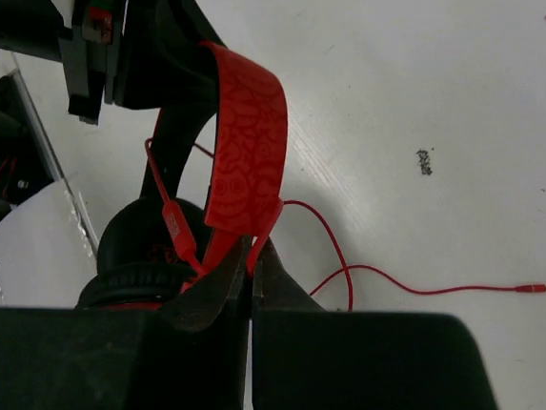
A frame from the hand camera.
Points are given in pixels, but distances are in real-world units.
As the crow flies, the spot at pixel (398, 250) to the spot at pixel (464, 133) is 141 millimeters.
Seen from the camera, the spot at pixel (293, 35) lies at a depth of 454 millimeters.
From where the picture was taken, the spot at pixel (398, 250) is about 388 millimeters away.
